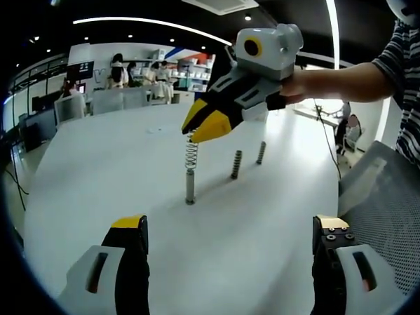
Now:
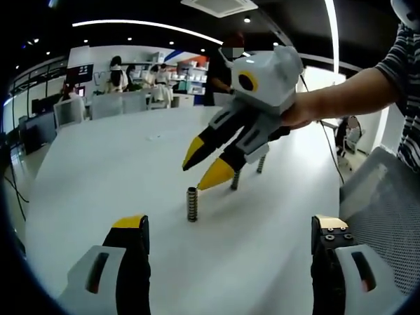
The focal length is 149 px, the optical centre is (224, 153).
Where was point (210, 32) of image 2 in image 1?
[210, 30]
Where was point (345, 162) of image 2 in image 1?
[344, 160]
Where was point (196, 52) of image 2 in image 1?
[197, 50]
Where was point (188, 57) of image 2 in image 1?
[189, 55]
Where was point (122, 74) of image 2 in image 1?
[123, 70]
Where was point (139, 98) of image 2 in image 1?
[139, 94]
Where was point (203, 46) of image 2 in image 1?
[204, 44]
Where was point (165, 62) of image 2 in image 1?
[165, 59]
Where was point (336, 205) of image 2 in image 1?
[335, 200]
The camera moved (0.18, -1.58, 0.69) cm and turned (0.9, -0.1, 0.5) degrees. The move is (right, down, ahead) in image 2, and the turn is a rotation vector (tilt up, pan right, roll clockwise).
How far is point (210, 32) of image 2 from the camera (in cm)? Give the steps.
Same point in image 1: (210, 30)
Lens distortion: too large to triangulate
Estimated depth ≈ 328.1 cm
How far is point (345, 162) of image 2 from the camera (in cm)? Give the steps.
Same point in image 1: (344, 160)
Lens distortion: too large to triangulate
Estimated depth ≈ 237.5 cm
